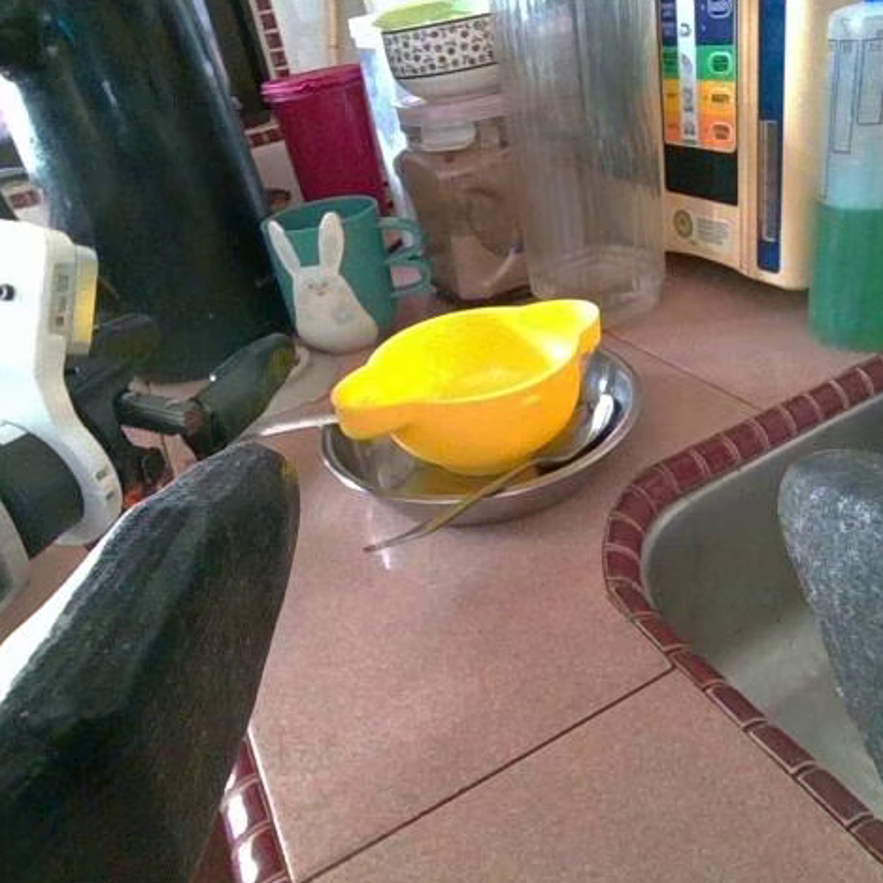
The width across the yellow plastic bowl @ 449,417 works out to 0.114 metres.
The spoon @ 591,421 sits 0.372 metres from the camera.
